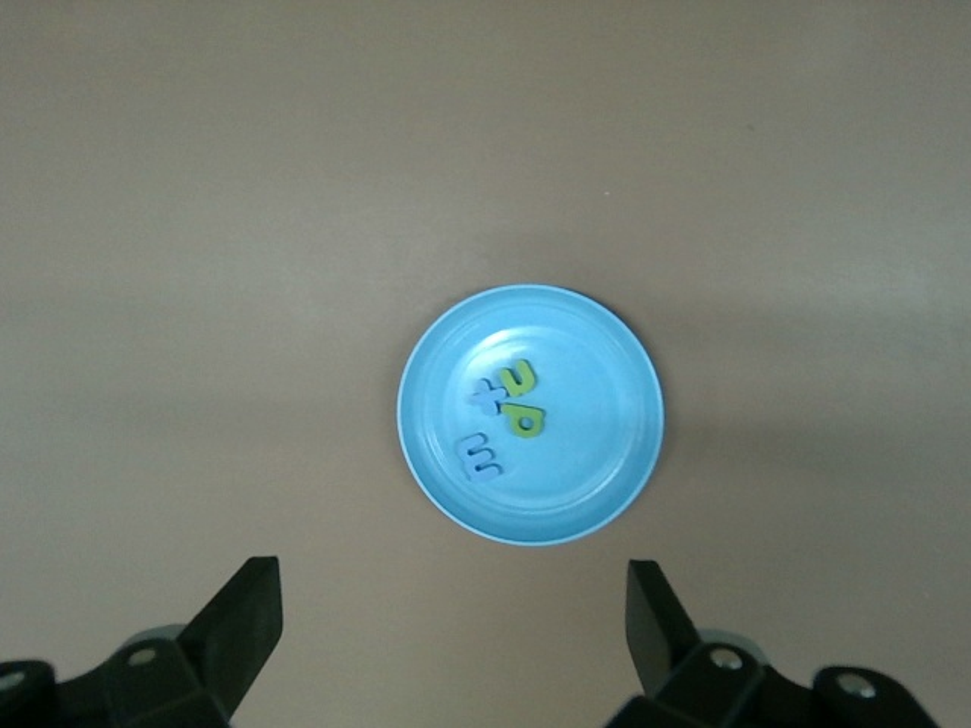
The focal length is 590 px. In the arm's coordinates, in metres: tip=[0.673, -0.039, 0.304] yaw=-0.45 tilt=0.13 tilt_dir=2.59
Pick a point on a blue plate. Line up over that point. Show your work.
Blue plate: at (531, 408)
Going straight down, the gripper lands at: (527, 420)
Error right in the image ≈ 0.004 m
Error up in the image ≈ 0.010 m
Image right, in the arm's axes = (cos(yaw), sin(yaw)) = (cos(-0.45), sin(-0.45)) = (0.900, -0.435)
Image up, in the arm's axes = (-sin(yaw), cos(yaw)) = (0.435, 0.900)
Move = error right * image right + error up * image up = 0.004 * (0.900, -0.435) + 0.010 * (0.435, 0.900) = (0.008, 0.007) m
New position = tip + move = (0.673, -0.039) + (0.008, 0.007) = (0.681, -0.032) m
Distance to move = sqrt(0.008^2 + 0.007^2) = 0.011 m
Lined up to begin with (within 0.02 m)? 0.011 < 0.02, so yes
